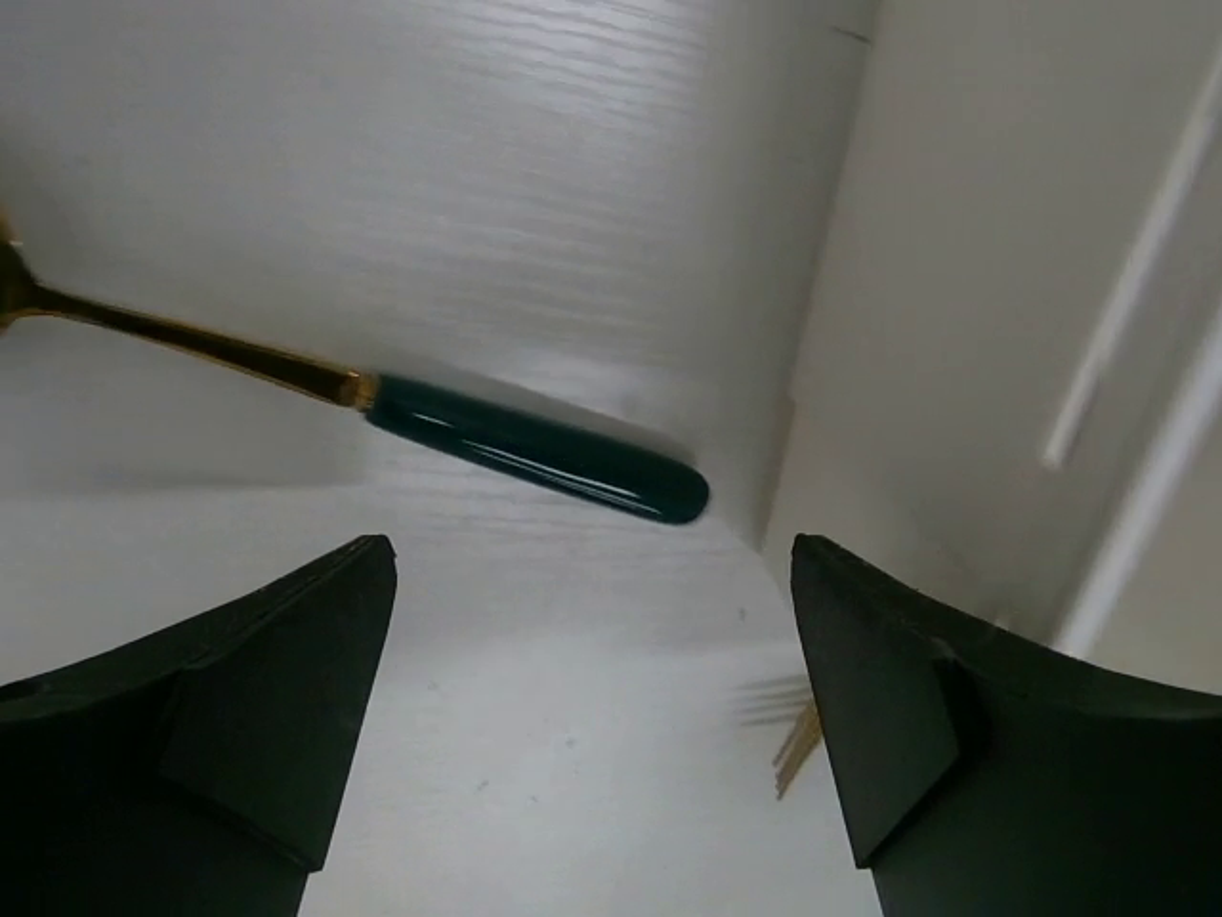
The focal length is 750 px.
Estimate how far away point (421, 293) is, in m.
0.147
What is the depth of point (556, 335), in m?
0.160
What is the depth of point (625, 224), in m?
0.153
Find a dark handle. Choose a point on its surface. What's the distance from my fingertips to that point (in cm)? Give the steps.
Where the fingertips would meet: pixel (587, 550), depth ≈ 14.9 cm
Dark handle: pixel (600, 469), depth ≈ 16.9 cm
Forward = object depth − fingertip depth = 16.9 − 14.9 = 2.0 cm
Right of the fingertips ≈ 0.2 cm
Down from the fingertips ≈ -1.6 cm
Straight-line distance = √(forward² + right² + down²) = √(2.0² + 0.2² + (-1.6)²) = 2.6 cm
